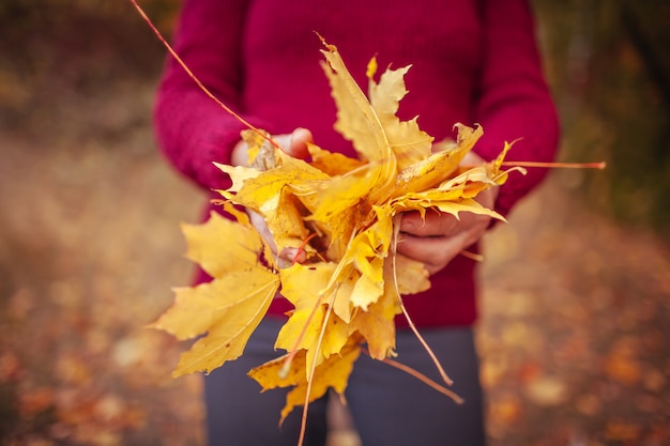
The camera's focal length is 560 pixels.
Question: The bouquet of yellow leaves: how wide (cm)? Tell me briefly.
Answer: Width-wise, the bouquet of yellow leaves comes in at 31.5 centimetres.

